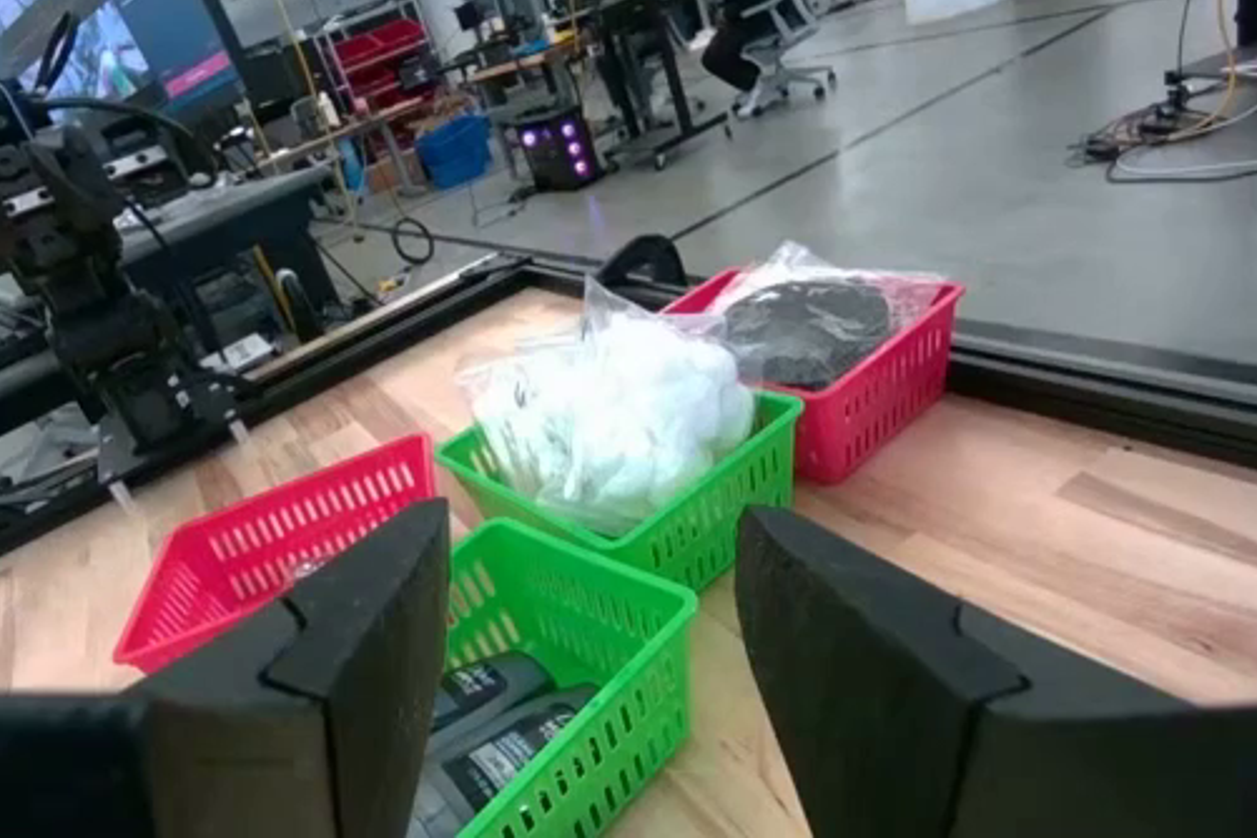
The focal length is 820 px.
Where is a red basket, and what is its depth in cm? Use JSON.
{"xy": [232, 553], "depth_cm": 44.7}
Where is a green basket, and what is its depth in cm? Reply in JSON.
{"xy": [545, 600], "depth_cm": 32.6}
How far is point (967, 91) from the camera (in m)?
4.231
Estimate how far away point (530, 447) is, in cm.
40.4
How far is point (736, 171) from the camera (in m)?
4.297
